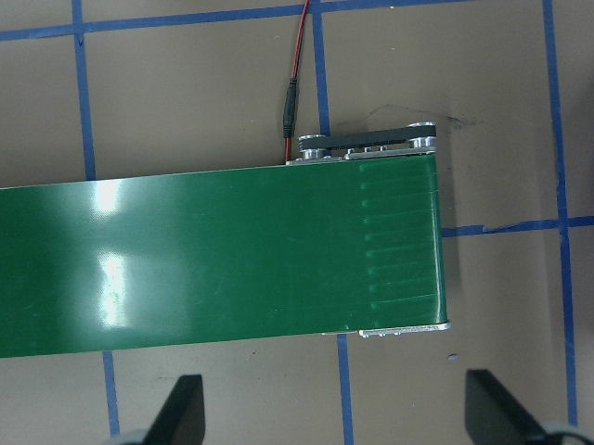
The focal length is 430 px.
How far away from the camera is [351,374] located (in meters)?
0.449

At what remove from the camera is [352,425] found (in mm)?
451

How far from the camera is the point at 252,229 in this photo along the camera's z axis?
0.376 m

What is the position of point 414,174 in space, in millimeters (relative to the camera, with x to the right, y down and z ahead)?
(98, -40, 376)

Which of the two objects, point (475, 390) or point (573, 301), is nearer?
point (475, 390)

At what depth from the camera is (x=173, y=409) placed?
0.120m

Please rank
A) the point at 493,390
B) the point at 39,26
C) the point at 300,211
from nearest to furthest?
1. the point at 493,390
2. the point at 300,211
3. the point at 39,26

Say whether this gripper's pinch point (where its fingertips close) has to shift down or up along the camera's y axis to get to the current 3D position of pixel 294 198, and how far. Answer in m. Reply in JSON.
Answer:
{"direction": "up", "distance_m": 0.078}

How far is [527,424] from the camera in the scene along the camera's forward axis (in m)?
0.110

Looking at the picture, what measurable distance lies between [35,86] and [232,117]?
0.203m

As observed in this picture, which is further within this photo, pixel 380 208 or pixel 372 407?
pixel 372 407

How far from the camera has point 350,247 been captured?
0.376 m

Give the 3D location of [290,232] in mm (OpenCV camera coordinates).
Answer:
(-11, 11, 376)

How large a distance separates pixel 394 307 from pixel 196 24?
13.34 inches

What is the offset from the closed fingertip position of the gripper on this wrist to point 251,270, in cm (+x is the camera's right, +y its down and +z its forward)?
(-5.6, -1.6, 21.6)

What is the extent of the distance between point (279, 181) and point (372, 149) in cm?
8.9

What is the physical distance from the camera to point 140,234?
375 millimetres

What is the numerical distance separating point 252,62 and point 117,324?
0.924ft

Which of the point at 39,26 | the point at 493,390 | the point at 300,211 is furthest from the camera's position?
the point at 39,26

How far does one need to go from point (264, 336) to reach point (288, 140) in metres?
0.192

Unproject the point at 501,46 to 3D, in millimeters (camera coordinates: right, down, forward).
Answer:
(204, -178, 438)

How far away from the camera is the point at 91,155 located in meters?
0.438

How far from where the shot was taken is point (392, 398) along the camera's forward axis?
0.450 m

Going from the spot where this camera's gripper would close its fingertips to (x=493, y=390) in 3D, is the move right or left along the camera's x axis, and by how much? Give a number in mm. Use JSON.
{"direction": "right", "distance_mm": 46}

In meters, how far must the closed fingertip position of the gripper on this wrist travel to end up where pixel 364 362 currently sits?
0.307

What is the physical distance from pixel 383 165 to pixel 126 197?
226 mm

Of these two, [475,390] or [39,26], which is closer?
[475,390]
